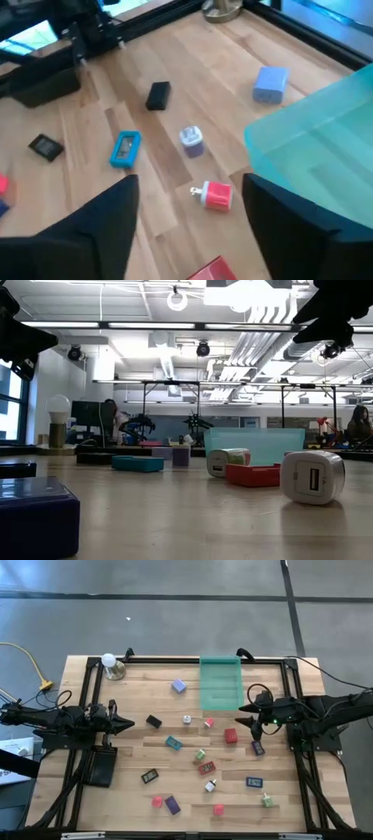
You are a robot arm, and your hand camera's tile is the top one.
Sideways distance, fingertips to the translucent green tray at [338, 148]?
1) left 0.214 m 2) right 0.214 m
2
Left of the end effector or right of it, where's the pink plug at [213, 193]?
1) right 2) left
1
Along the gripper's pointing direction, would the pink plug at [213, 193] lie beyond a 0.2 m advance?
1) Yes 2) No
2
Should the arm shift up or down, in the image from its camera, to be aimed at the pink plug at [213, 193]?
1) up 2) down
2
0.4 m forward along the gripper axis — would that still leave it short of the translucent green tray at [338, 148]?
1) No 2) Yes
1
